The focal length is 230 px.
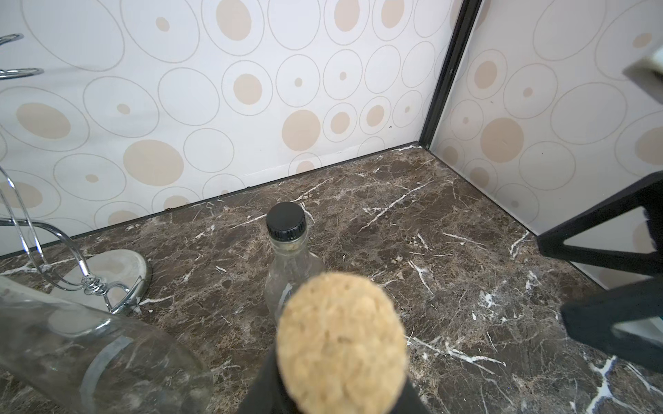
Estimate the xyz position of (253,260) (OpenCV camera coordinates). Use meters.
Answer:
(-0.146, 0.100, 0.453)

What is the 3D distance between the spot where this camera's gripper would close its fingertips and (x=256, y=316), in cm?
33.4

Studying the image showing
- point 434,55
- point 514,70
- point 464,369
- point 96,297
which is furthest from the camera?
point 434,55

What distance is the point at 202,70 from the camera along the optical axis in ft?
1.431

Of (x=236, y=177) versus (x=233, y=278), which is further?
(x=236, y=177)

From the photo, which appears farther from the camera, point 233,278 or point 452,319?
point 233,278

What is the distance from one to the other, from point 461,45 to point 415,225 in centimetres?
46.3

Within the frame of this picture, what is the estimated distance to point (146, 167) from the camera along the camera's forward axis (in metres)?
0.496

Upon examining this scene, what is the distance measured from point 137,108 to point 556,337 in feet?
2.647

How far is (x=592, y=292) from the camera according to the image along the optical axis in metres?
0.418

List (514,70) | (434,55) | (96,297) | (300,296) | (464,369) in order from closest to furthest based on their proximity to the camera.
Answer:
(300,296) → (464,369) → (96,297) → (514,70) → (434,55)

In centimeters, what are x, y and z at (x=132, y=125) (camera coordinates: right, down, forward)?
(-37.4, -14.5, 44.2)

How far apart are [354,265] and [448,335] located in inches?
7.21

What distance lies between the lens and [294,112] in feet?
1.841

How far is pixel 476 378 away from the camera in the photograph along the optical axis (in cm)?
33.0

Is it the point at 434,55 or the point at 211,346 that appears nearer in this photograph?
the point at 211,346

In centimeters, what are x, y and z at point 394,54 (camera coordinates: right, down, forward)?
(16.3, -35.1, 57.3)

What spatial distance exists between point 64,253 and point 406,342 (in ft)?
2.173

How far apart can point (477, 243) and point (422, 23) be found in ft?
1.617

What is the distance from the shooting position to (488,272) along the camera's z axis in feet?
1.451

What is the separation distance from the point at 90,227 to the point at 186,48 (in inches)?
16.87

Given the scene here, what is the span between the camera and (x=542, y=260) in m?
0.461

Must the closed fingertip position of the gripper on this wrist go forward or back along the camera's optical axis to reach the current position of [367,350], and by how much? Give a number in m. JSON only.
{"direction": "back", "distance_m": 0.033}

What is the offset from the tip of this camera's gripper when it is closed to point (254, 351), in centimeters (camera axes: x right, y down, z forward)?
(-11.2, 15.5, 25.4)

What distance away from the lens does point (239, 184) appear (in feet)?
2.013

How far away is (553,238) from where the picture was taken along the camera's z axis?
0.177 m

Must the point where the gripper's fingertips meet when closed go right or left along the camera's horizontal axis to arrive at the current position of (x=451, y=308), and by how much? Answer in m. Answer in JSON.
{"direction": "right", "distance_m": 0.210}
